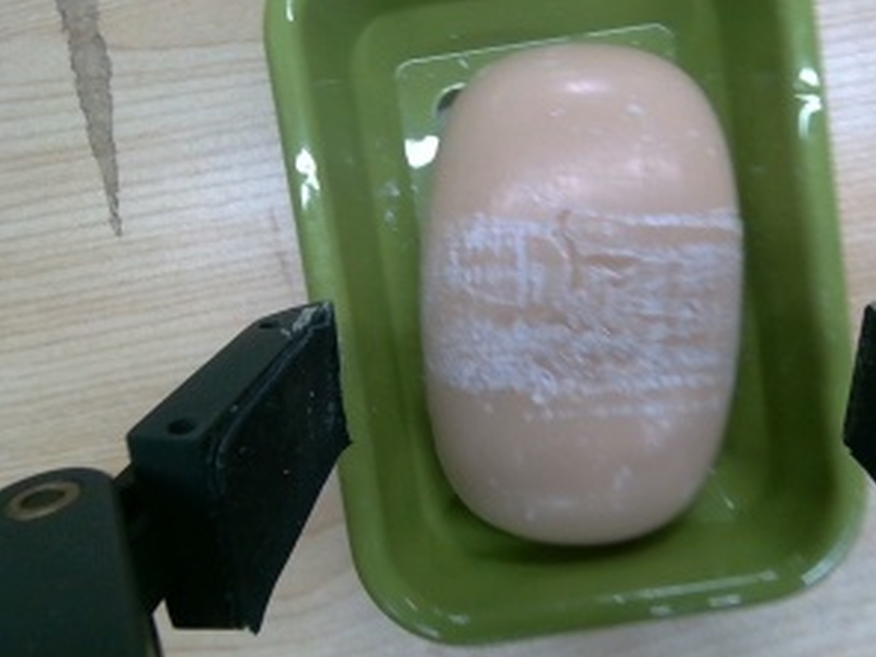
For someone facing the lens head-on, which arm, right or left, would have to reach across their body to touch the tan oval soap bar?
Right.
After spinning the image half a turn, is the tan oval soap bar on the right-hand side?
No.
